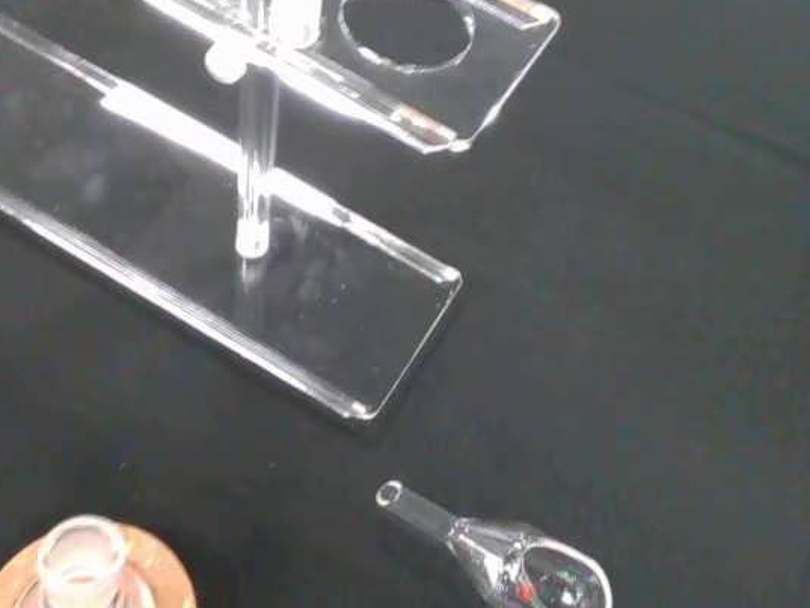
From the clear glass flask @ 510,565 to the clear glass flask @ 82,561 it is 17.4 cm.
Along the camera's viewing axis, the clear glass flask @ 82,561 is 29.5 cm out.
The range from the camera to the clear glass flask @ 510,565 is 38.4 cm.
